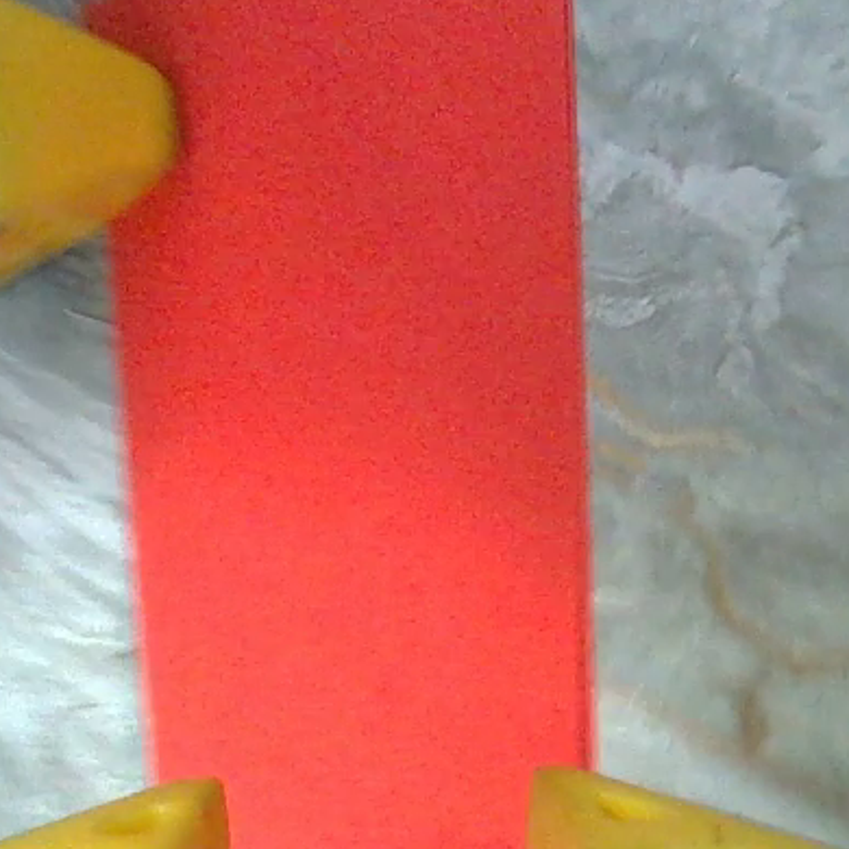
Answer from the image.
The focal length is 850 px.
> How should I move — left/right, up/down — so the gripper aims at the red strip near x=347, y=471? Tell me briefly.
Roughly 0.5 centimetres to the left and 1.8 centimetres up.
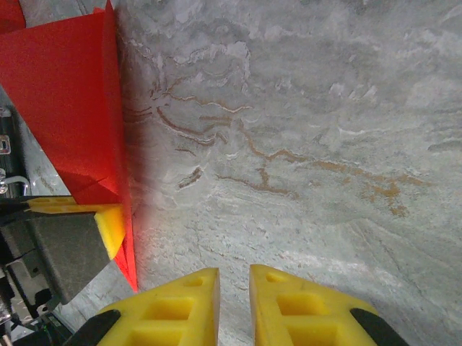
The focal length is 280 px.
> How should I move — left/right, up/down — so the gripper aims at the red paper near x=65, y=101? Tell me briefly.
Roughly 10.9 centimetres to the left and 3.7 centimetres up.
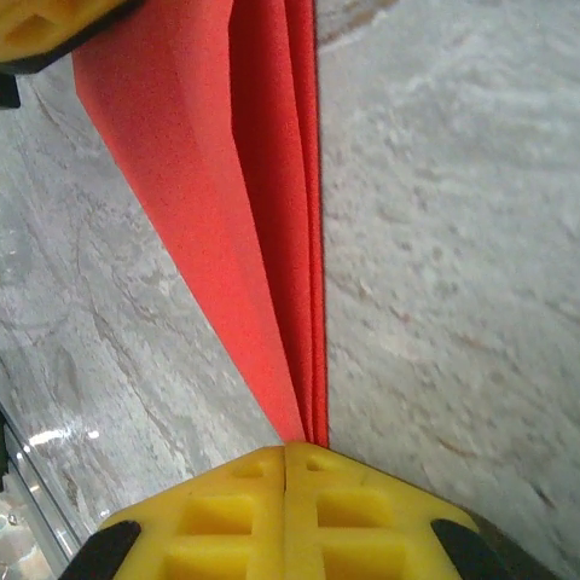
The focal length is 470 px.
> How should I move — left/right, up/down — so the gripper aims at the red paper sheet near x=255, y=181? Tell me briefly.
Roughly 0.6 centimetres to the left and 5.2 centimetres up.
